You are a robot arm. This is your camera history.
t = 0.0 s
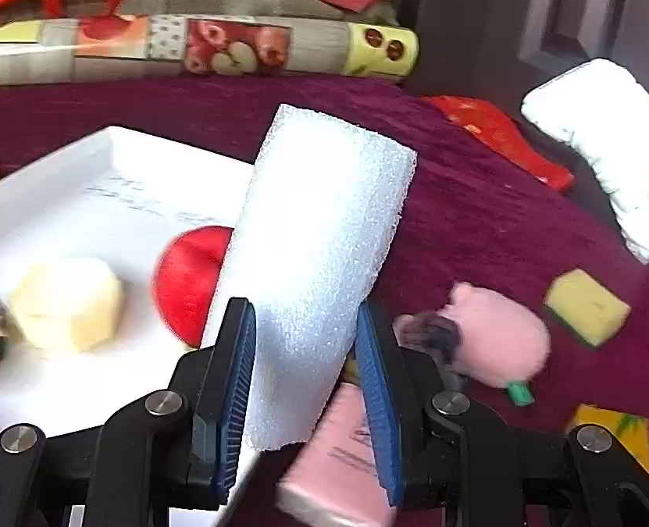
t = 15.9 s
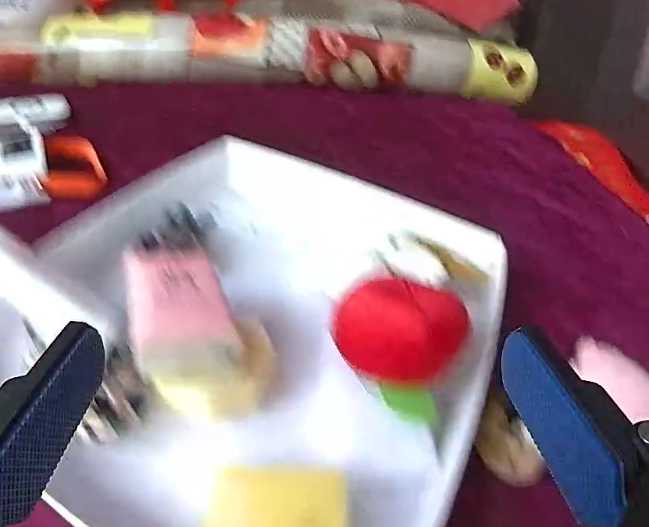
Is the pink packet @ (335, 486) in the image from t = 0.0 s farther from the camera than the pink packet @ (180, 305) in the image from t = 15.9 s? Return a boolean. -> false
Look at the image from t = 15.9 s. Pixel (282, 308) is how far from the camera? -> approx. 310 mm
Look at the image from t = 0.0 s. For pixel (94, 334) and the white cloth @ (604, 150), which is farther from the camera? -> pixel (94, 334)
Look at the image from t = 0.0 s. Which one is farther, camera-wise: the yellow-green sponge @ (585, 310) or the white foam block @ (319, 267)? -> the yellow-green sponge
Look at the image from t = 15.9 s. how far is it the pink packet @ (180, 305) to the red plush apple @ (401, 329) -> approx. 105 mm
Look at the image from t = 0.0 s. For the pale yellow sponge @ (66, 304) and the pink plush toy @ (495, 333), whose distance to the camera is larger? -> the pink plush toy
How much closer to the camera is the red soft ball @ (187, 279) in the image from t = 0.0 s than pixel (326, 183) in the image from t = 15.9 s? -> 163 mm
